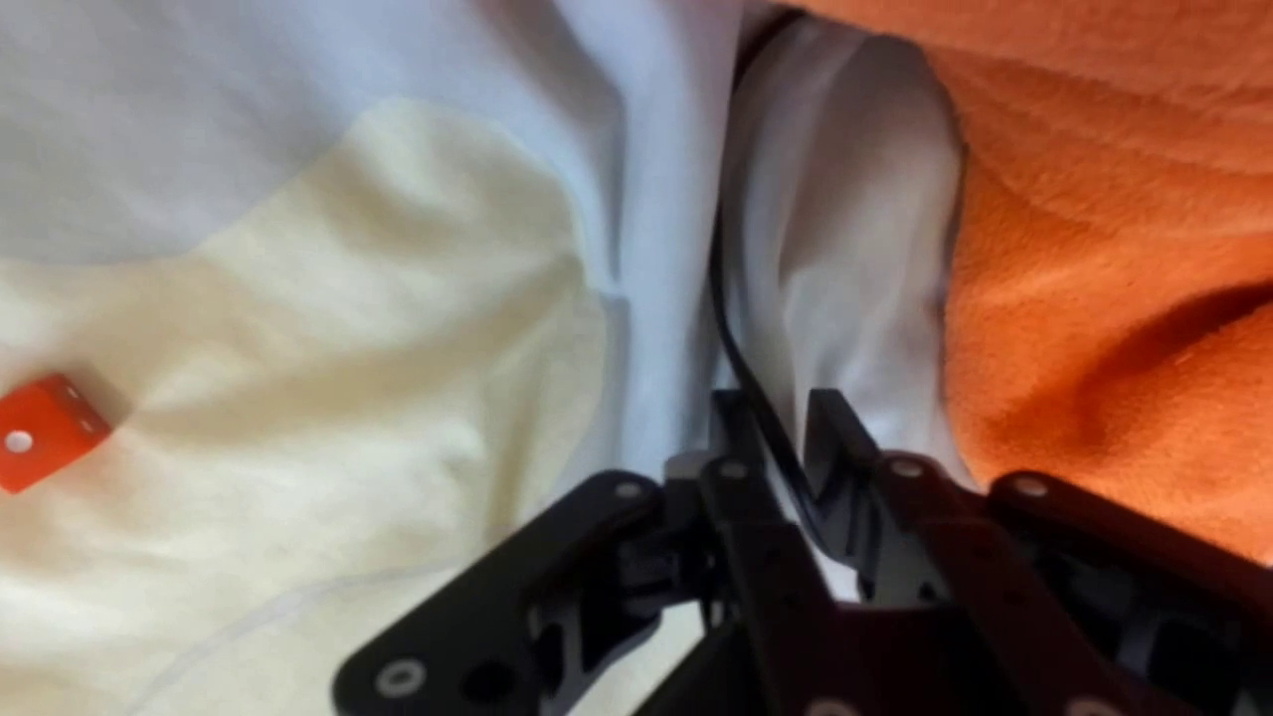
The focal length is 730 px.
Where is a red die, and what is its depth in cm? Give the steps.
Position in the image: (49, 428)
Edges: (15, 389), (62, 468)
Span in pixels = sqrt((62 - 15)^2 + (468 - 389)^2) = 92 px
Physical span ≈ 1.6 cm
Distance = focal length * physical span / span in pixels = 730 * 1.6 / 92 = 12.7 cm
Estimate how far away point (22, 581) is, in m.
0.147
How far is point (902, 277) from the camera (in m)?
0.187
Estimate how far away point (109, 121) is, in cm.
13.7
